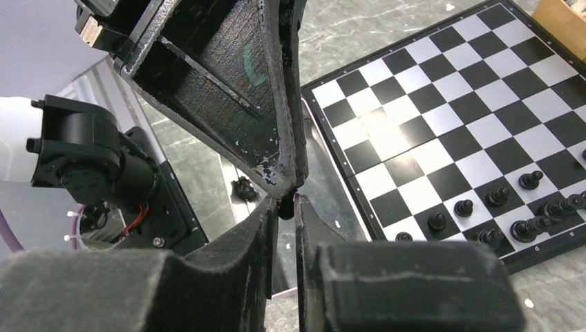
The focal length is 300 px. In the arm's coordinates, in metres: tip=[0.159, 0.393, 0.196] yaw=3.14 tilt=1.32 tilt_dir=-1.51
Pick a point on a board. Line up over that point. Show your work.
Board: pixel (449, 131)
Where the gripper would land: (286, 202)
Gap right in the image ≈ 0.130 m
Gap up in the image ≈ 0.122 m
Image right, in the arm's axes = (cos(yaw), sin(yaw)) = (cos(3.14), sin(3.14)) = (-1.000, 0.002)
Image up, in the arm's axes = (-sin(yaw), cos(yaw)) = (-0.002, -1.000)
Move = gap right × image right + gap up × image up = 0.130 × (-1.000, 0.002) + 0.122 × (-0.002, -1.000) = (-0.130, -0.122) m
Target = tip + move = (0.159, 0.393) + (-0.130, -0.122) = (0.029, 0.271) m
Distance to move = √((-0.130)² + (-0.122)²) = 0.178 m
Lined up before moving (within 0.02 m)? 0.178 ≥ 0.02, so no
